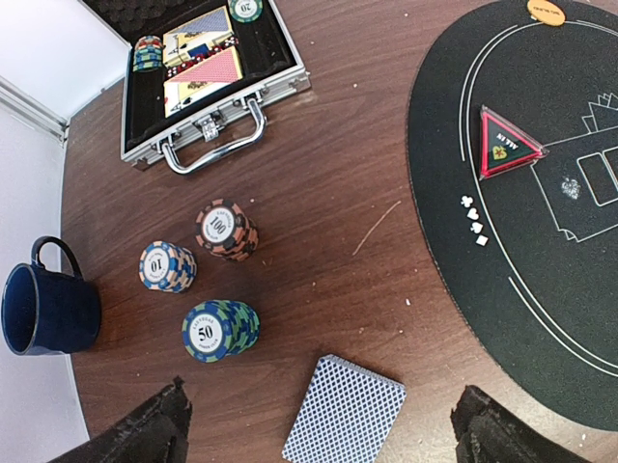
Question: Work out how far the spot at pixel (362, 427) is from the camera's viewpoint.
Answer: 7.7 inches.

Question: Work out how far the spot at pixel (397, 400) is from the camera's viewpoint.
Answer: 7.7 inches.

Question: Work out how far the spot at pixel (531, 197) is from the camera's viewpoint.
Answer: 8.6 inches.

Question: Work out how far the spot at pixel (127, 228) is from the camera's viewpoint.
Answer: 12.0 inches.

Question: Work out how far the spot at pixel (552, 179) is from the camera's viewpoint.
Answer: 8.5 inches.

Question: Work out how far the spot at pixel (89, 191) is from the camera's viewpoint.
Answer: 13.2 inches.

